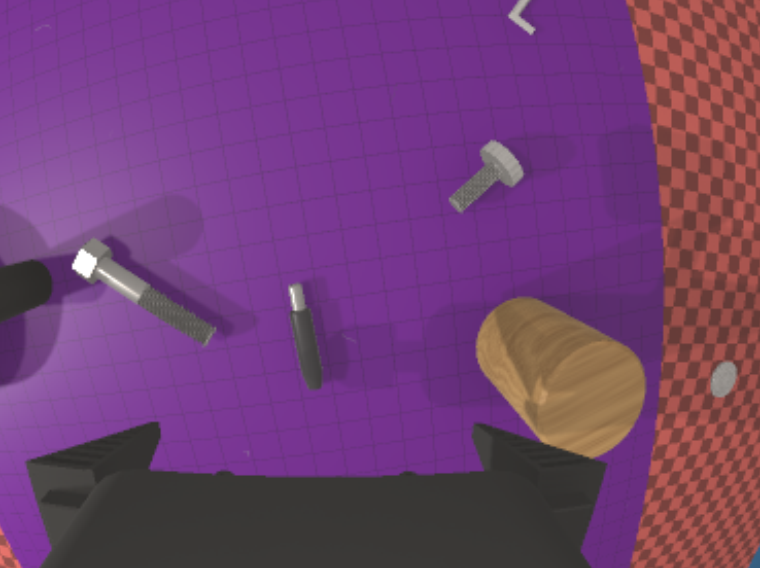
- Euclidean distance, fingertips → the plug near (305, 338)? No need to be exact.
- Approx. 61 mm
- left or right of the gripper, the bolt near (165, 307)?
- Left
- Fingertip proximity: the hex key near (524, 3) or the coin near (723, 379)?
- The hex key
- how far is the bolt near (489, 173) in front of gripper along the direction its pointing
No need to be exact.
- Approx. 55 mm
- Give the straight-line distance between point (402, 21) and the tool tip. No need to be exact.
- Approx. 162 mm
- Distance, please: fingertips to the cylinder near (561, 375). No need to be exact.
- Approx. 75 mm
